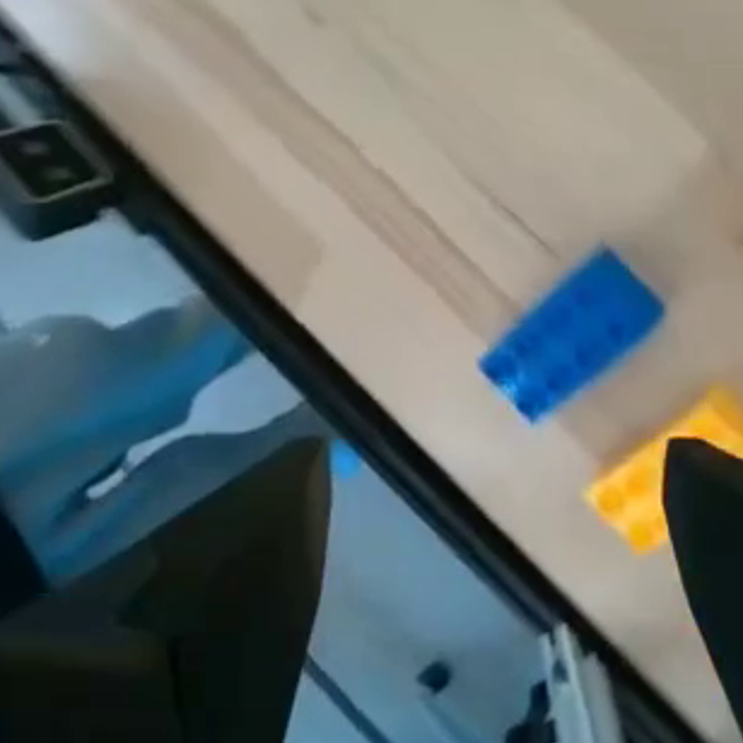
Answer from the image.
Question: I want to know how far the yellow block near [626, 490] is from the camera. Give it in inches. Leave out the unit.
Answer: 11

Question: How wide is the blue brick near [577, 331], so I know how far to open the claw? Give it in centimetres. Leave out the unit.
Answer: 3

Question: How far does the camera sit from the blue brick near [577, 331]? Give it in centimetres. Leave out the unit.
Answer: 26

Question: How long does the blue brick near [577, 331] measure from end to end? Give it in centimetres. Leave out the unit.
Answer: 6

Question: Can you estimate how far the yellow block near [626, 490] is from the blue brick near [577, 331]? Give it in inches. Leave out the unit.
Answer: 2

